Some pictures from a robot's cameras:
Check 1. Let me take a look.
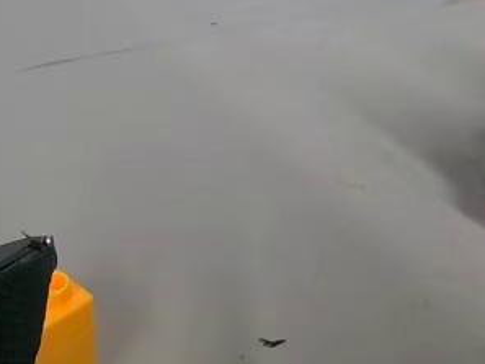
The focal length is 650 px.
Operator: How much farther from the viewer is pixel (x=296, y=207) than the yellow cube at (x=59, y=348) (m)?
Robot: 0.110 m
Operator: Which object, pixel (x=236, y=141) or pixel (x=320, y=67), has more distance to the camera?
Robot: pixel (x=320, y=67)
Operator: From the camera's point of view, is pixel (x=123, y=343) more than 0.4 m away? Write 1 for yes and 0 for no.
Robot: 0
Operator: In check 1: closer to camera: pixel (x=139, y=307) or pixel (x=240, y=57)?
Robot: pixel (x=139, y=307)
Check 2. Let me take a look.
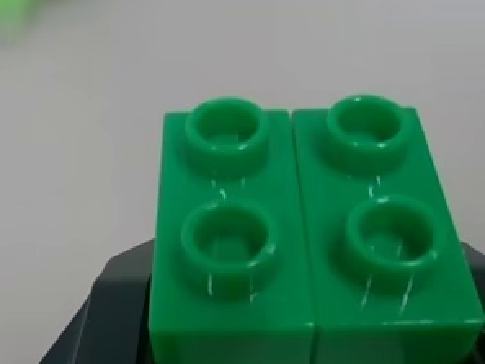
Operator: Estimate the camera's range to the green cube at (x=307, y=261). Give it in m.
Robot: 0.068 m
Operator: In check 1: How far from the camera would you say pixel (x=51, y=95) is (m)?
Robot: 0.344 m
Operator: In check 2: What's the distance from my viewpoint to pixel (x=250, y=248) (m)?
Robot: 0.069 m
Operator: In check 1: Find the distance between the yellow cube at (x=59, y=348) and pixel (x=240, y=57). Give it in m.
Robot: 0.282 m
